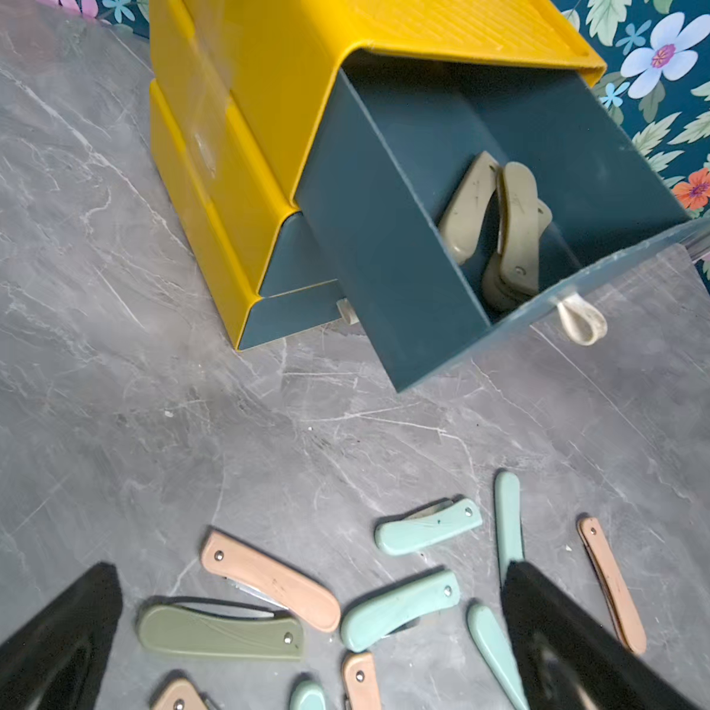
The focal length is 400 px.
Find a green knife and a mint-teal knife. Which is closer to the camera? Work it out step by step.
Green knife: pixel (178, 629), depth ~ 23.4 cm
Mint-teal knife: pixel (447, 519), depth ~ 31.6 cm
Depths: 23.4 < 31.6
Closer to the camera: green knife
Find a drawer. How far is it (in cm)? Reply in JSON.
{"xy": [470, 116], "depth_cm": 27.3}
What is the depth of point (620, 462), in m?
0.42
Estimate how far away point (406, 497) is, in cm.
32.0
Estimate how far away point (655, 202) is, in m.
0.22
